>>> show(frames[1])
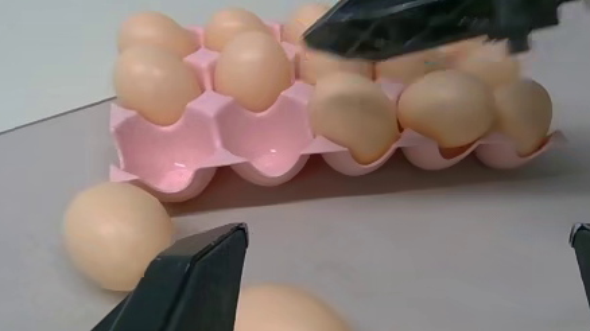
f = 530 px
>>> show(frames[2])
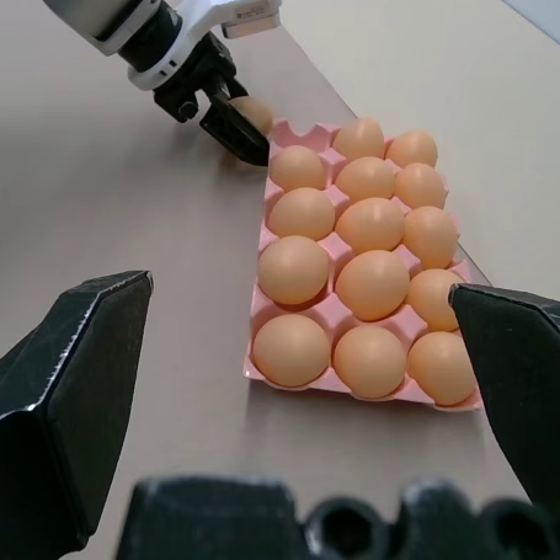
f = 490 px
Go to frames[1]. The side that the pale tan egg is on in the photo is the left.
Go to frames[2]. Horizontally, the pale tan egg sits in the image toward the right.
